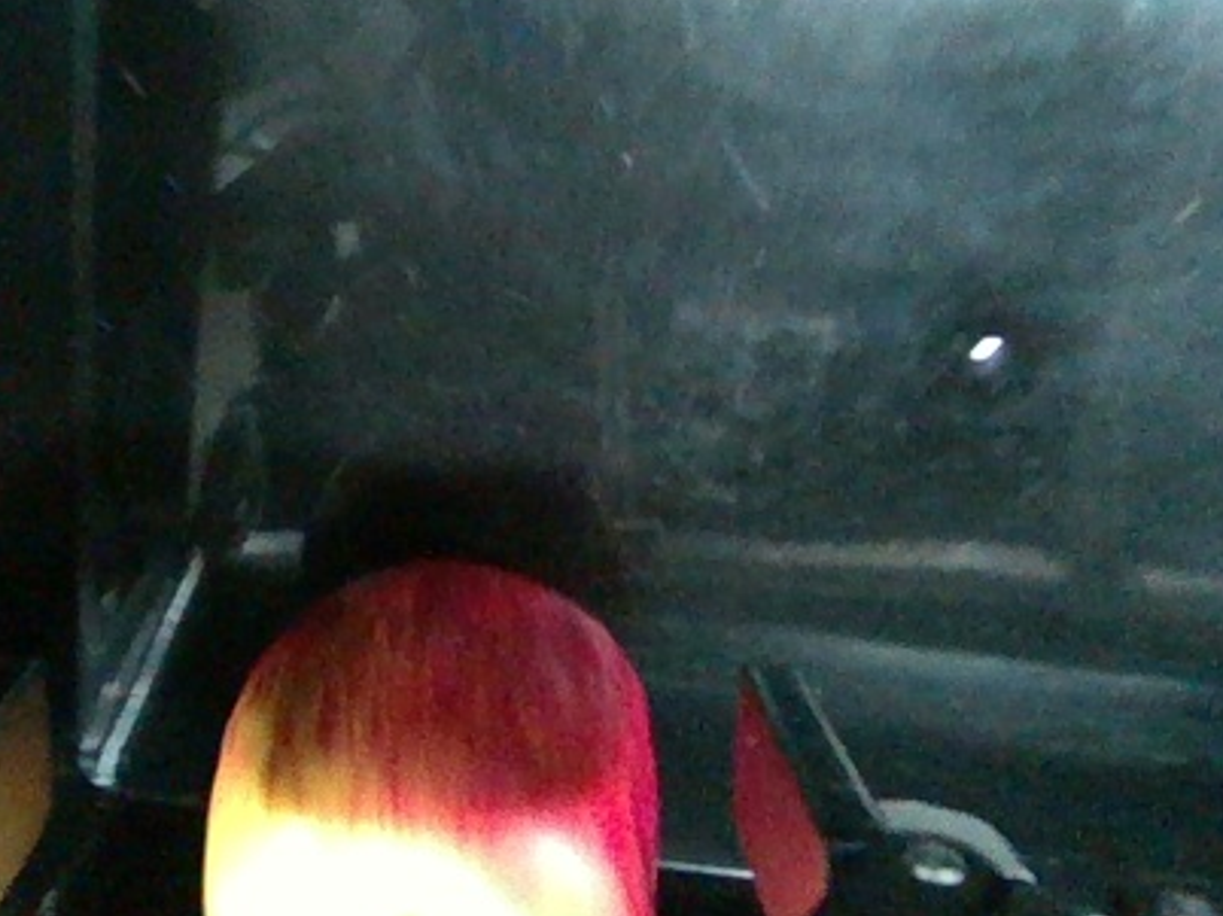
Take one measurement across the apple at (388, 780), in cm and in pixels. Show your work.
Actual size ≈ 6.5 cm
Opposite edges: (217, 780), (655, 780)
Size in the image = 655 − 217 = 438 px
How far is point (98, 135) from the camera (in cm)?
19.2
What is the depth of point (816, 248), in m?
0.192
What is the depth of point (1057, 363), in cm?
19.4
